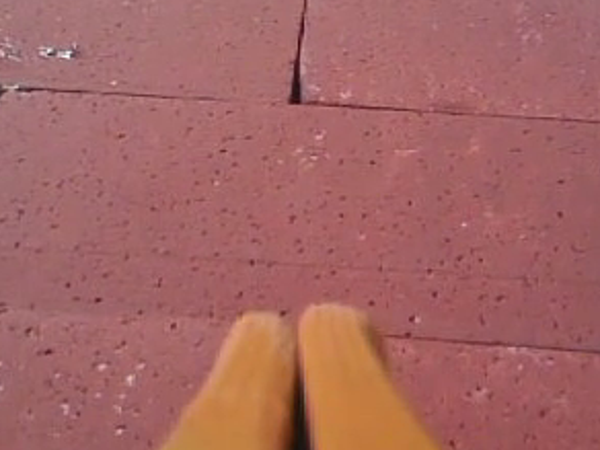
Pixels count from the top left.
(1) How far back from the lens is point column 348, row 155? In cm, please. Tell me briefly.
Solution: The z-distance from the camera to point column 348, row 155 is 37.1 cm.
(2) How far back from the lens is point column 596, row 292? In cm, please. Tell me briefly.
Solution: The z-distance from the camera to point column 596, row 292 is 32.0 cm.
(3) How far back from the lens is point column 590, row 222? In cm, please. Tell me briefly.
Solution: The z-distance from the camera to point column 590, row 222 is 34.5 cm.
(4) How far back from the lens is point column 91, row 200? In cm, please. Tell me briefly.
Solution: The z-distance from the camera to point column 91, row 200 is 34.7 cm.
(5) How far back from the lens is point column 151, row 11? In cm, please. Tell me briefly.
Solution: The z-distance from the camera to point column 151, row 11 is 45.1 cm.
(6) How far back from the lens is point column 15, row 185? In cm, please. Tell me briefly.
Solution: The z-distance from the camera to point column 15, row 185 is 35.2 cm.
